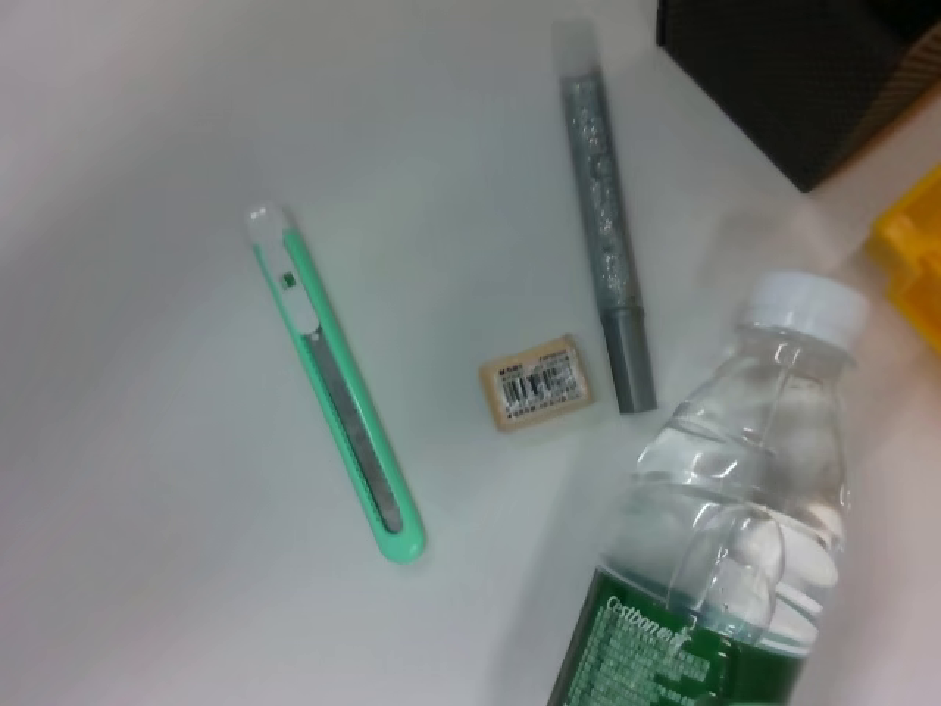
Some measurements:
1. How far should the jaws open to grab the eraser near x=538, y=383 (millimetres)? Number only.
23
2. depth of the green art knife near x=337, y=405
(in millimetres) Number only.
295
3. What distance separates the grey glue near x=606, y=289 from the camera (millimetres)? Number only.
282
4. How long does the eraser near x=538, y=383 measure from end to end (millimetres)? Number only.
32
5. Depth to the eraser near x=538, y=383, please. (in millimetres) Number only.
281
